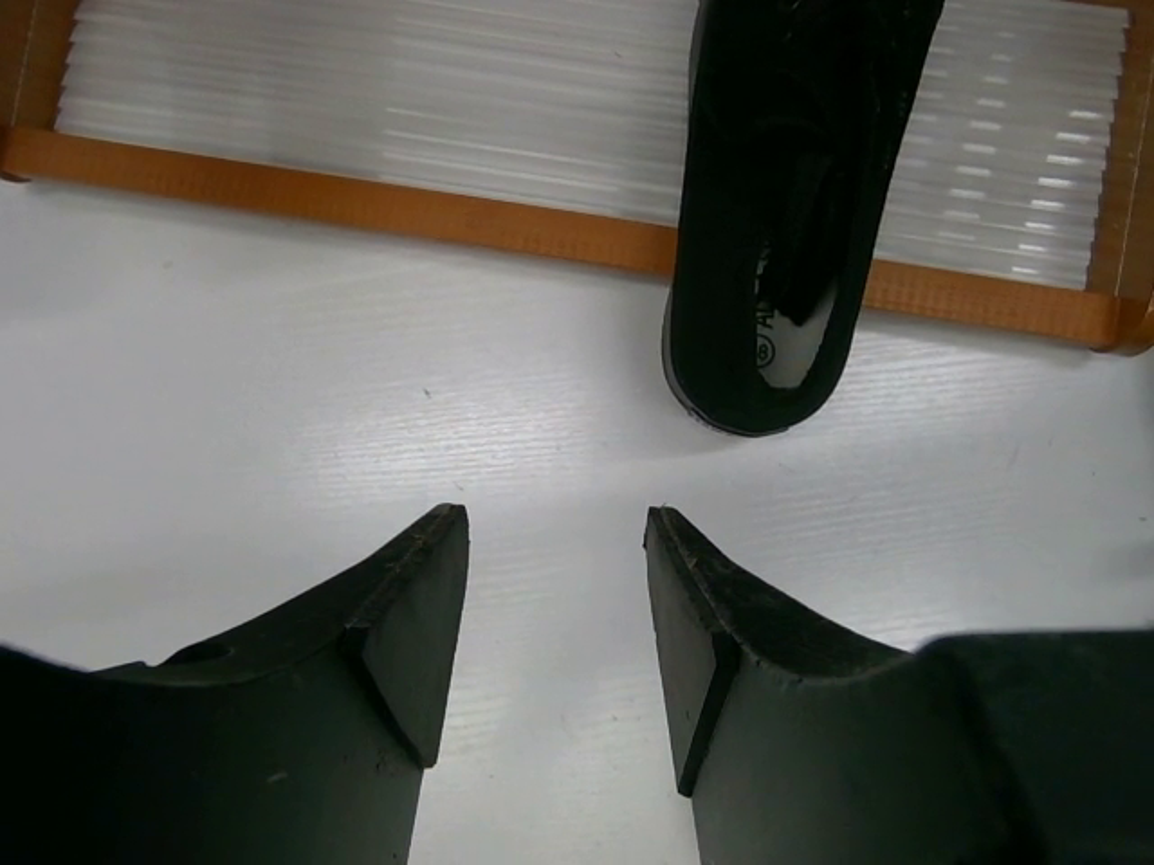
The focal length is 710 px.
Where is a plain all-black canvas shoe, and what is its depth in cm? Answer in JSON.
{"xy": [803, 89], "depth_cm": 21.5}
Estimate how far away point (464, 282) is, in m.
0.314
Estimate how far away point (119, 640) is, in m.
0.317
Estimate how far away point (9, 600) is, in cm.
32.1
